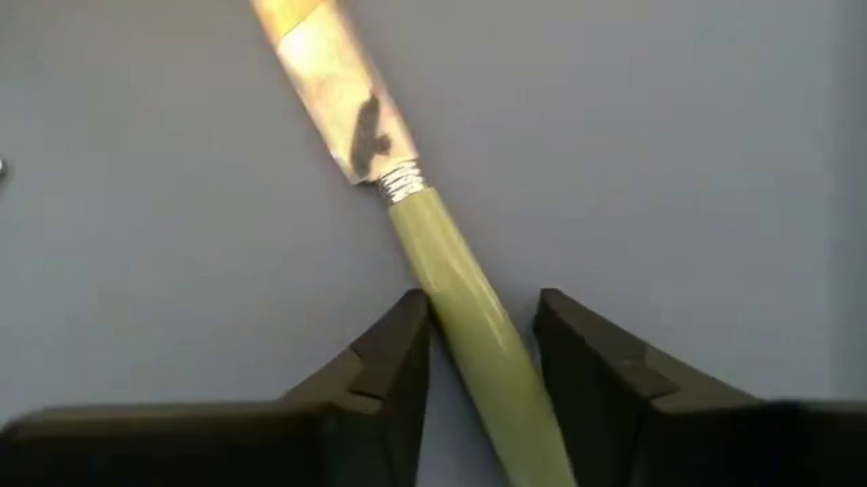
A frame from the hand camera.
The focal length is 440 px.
Relative to the hand, does the pale green-handled utensil fall on the left or right?
left

how far left right up down to get on the pale green handle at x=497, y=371
Measure in cm. Use signs: + is right and up.
[0.4, -0.3]

How far in the gripper's pointing direction does the pale green-handled utensil lie beyond the fingertips? Measure in cm.
1.8

